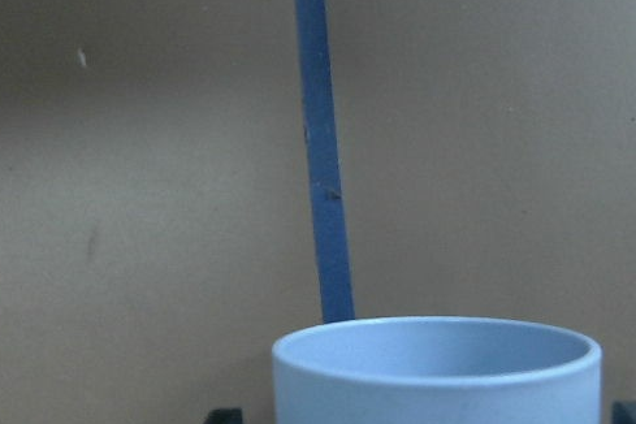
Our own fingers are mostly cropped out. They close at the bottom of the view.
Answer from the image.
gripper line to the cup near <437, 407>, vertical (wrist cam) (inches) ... up: 0.5
